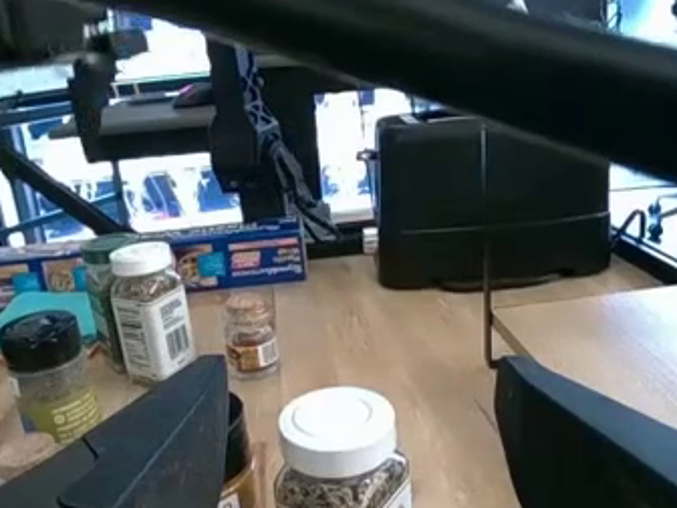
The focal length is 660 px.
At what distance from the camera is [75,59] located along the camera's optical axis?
1.555 feet

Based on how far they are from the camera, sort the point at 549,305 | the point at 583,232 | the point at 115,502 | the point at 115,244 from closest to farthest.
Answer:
the point at 115,502 < the point at 549,305 < the point at 115,244 < the point at 583,232

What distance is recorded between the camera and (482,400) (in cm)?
44.8

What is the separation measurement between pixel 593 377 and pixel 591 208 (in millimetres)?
289

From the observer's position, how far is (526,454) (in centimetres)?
9.4

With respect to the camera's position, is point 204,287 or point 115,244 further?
point 204,287

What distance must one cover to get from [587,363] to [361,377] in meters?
0.164

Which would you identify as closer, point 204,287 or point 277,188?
point 204,287

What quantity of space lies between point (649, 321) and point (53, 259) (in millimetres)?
555

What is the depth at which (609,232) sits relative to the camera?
649 mm

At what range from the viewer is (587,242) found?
641 millimetres

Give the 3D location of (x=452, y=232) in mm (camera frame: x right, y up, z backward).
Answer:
(109, 20, -640)

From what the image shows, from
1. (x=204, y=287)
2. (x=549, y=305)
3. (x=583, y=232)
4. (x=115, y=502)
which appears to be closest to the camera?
(x=115, y=502)

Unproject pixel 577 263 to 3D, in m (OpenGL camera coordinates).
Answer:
(0.230, -0.009, -0.647)

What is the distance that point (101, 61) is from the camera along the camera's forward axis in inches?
19.17

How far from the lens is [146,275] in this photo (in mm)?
469

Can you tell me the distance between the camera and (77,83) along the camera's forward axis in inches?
19.37

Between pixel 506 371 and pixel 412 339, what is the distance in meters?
0.447

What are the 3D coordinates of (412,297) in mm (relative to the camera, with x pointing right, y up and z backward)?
(70, -42, -638)

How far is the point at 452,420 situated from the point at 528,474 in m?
0.348

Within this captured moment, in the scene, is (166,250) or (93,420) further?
(166,250)

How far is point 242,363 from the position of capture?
0.498 metres

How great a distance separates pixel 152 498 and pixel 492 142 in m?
0.587
